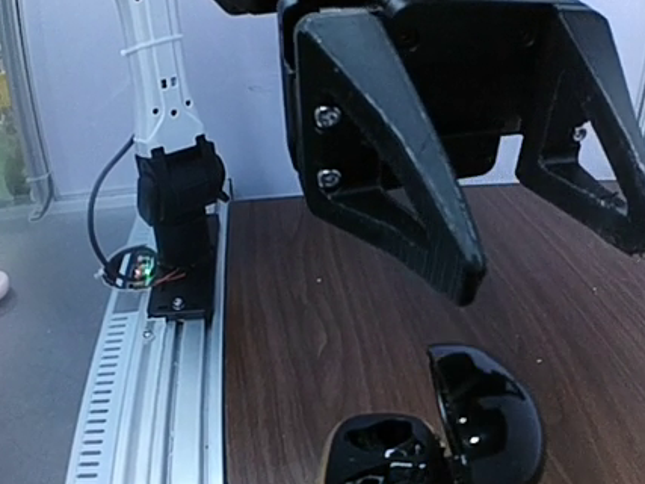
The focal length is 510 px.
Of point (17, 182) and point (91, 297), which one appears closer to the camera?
point (91, 297)

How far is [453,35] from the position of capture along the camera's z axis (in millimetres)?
140

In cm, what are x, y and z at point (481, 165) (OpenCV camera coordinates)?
(5.7, -2.8, 17.8)

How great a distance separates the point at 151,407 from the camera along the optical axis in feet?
1.324

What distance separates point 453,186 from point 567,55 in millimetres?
69

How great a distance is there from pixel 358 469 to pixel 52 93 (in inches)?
29.45

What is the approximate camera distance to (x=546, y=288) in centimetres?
53.7

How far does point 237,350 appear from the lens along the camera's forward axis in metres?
0.466

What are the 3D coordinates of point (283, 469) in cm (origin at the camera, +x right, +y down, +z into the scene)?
(-3.2, 16.9, 35.6)

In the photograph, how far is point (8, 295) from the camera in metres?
0.536

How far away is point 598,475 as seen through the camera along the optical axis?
0.329 metres

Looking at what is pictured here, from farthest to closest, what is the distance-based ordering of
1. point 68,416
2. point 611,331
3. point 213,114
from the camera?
1. point 213,114
2. point 611,331
3. point 68,416

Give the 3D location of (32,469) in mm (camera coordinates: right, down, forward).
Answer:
(-240, 180, 343)

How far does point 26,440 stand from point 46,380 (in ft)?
0.236

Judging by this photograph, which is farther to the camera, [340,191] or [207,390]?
[207,390]

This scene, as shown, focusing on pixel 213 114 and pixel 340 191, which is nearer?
pixel 340 191

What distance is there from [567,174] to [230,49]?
605 mm

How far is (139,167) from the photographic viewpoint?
48.9 centimetres

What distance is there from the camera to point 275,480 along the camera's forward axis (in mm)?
349

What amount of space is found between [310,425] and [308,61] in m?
0.327

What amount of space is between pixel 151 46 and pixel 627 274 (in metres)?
0.592

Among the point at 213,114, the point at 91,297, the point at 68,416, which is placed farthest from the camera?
the point at 213,114

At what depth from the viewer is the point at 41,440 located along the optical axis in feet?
1.208
